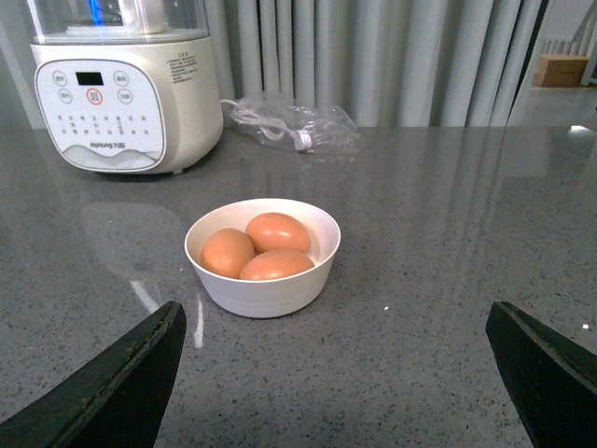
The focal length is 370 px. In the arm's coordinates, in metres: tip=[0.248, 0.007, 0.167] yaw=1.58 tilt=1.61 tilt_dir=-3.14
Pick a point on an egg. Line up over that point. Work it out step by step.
Egg: pixel (281, 263)
Spot straight below the gripper: below the image
Error right in the image ≈ -0.023 m
Error up in the image ≈ 0.136 m
Image right, in the arm's axes = (cos(yaw), sin(yaw)) = (cos(1.58), sin(1.58)) = (-0.009, 1.000)
Image up, in the arm's axes = (-sin(yaw), cos(yaw)) = (-1.000, -0.009)
Move = error right * image right + error up * image up = -0.023 * (-0.009, 1.000) + 0.136 * (-1.000, -0.009) = (-0.136, -0.024) m
Goal = tip + move = (0.248, 0.007) + (-0.136, -0.024) = (0.112, -0.017) m
Distance to move = sqrt((-0.136)^2 + (-0.024)^2) = 0.138 m
Lined up already (within 0.02 m)? 0.138 >= 0.02, so no
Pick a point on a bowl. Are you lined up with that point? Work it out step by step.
Bowl: pixel (276, 298)
Spot straight below the gripper: below the image
Error right in the image ≈ -0.026 m
Error up in the image ≈ 0.120 m
Image right, in the arm's axes = (cos(yaw), sin(yaw)) = (cos(1.58), sin(1.58)) = (-0.009, 1.000)
Image up, in the arm's axes = (-sin(yaw), cos(yaw)) = (-1.000, -0.009)
Move = error right * image right + error up * image up = -0.026 * (-0.009, 1.000) + 0.120 * (-1.000, -0.009) = (-0.120, -0.027) m
Goal = tip + move = (0.248, 0.007) + (-0.120, -0.027) = (0.128, -0.020) m
Distance to move = sqrt((-0.120)^2 + (-0.027)^2) = 0.123 m
Lined up (within 0.02 m)? 0.123 >= 0.02, so no
